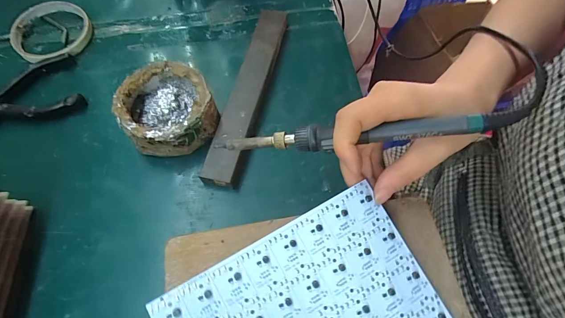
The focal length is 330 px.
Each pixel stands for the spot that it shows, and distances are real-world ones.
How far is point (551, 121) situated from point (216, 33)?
0.32 m

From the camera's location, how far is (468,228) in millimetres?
299

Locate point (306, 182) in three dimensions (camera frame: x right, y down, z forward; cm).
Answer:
(2.2, 2.1, 29.4)

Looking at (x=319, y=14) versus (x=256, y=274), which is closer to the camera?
(x=256, y=274)

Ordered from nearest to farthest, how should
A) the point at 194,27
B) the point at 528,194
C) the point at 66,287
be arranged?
the point at 528,194 → the point at 66,287 → the point at 194,27

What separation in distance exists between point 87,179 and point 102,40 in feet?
0.57

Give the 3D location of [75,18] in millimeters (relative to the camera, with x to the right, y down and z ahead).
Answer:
(-247, -167, 388)

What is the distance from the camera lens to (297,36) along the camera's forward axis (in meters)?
0.37

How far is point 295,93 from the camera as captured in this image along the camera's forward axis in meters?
0.34

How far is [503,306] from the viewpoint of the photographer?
258 millimetres

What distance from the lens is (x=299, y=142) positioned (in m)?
0.23

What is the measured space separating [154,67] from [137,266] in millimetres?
177

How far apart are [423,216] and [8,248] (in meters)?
0.33

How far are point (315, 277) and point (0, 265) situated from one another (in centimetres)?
23.7

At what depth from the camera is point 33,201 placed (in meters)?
0.29

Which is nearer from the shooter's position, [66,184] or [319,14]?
[66,184]

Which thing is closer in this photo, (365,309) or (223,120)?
(365,309)

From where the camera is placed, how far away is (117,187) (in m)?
0.29

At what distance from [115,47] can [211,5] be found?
0.407 ft

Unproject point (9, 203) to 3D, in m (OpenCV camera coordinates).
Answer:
(-0.222, 0.036, 0.265)

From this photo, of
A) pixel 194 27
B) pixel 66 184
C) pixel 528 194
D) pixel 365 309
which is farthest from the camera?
pixel 194 27

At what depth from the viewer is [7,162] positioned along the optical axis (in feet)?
0.99

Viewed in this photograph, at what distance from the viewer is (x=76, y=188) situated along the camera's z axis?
0.29m
